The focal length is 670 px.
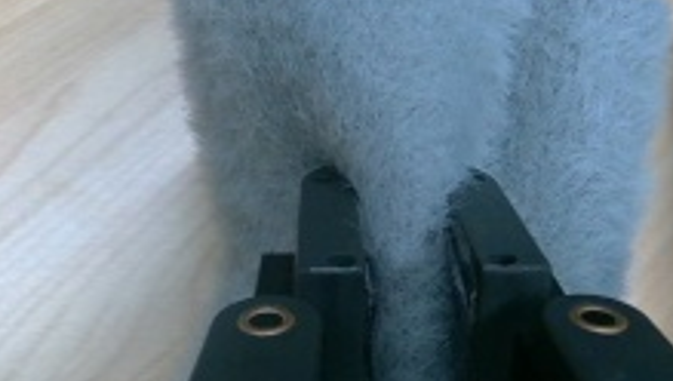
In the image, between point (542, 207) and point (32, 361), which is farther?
point (32, 361)

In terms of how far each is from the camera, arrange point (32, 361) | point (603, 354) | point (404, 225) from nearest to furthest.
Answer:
1. point (603, 354)
2. point (404, 225)
3. point (32, 361)

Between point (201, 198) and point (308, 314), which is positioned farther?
point (201, 198)

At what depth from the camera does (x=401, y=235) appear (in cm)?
10.1

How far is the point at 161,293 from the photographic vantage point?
0.605ft

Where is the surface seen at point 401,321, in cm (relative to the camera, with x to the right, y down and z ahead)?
(1.0, 1.9, 9.8)

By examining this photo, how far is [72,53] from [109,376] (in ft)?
0.33

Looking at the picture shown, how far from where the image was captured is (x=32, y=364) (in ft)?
0.56

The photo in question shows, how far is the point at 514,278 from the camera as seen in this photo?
0.269 ft

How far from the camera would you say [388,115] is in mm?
105

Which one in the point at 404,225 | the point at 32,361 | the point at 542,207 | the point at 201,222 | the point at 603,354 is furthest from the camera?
the point at 201,222

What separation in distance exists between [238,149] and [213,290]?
0.07 meters

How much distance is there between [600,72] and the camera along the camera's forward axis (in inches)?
5.29

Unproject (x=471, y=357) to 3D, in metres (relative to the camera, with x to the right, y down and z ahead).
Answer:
(0.017, 0.022, 0.084)

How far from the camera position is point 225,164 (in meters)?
0.13

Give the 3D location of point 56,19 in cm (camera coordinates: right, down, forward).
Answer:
(-8.7, -5.3, 21.3)

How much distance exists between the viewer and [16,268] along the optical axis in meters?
0.18

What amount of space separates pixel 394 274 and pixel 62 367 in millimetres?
113

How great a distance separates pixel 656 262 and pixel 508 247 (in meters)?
0.15

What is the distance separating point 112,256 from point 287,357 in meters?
0.13

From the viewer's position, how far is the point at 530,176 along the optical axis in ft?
0.42

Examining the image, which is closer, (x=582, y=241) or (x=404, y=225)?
(x=404, y=225)
